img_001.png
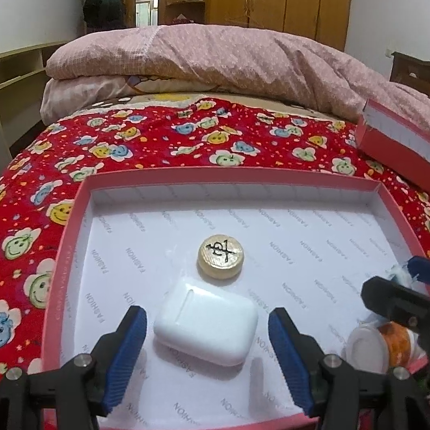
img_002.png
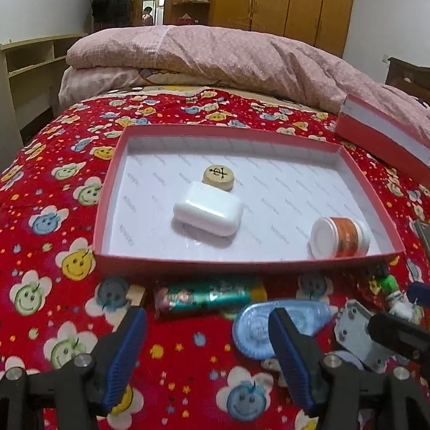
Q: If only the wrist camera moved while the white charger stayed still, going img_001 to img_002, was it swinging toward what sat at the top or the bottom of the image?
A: the bottom
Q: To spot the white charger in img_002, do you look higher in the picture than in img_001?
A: yes
